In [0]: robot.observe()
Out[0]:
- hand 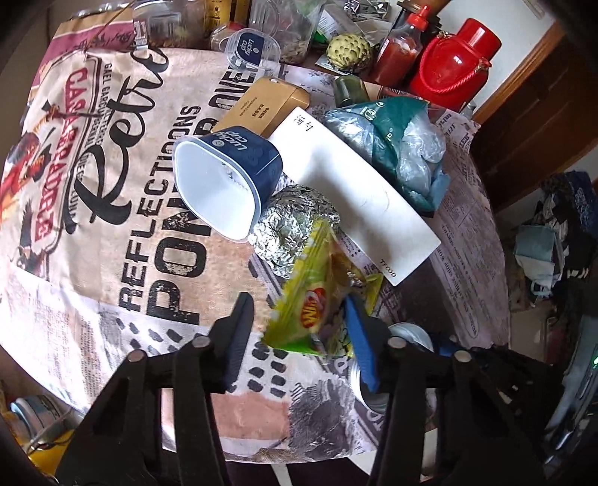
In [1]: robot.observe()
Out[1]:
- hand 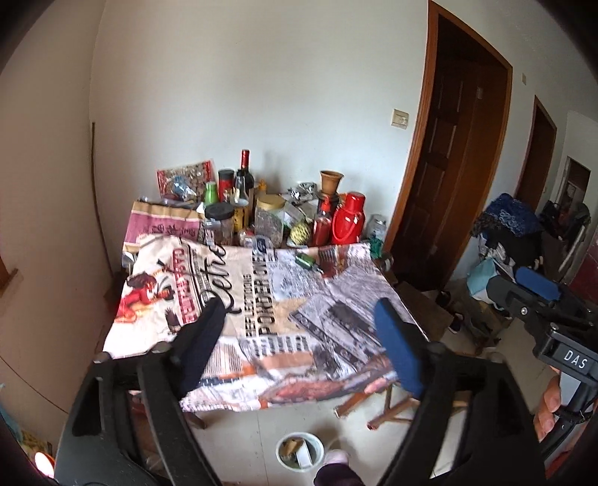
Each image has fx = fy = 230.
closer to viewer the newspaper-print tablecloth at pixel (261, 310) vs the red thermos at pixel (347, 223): The newspaper-print tablecloth.
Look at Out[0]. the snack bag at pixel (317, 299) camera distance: 10.1 cm.
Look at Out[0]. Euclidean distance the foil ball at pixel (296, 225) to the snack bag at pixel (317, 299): 4.7 cm.
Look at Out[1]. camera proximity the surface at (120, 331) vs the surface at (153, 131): The surface at (120, 331).
